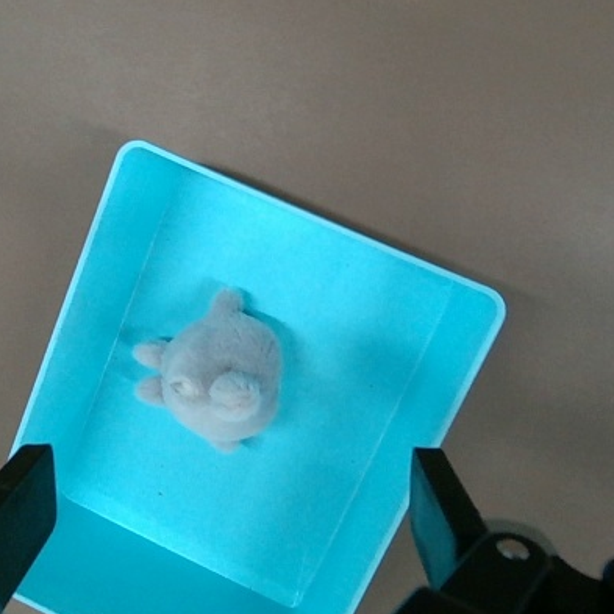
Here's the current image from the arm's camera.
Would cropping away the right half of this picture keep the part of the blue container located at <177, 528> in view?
yes
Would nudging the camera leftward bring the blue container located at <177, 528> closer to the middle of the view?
yes
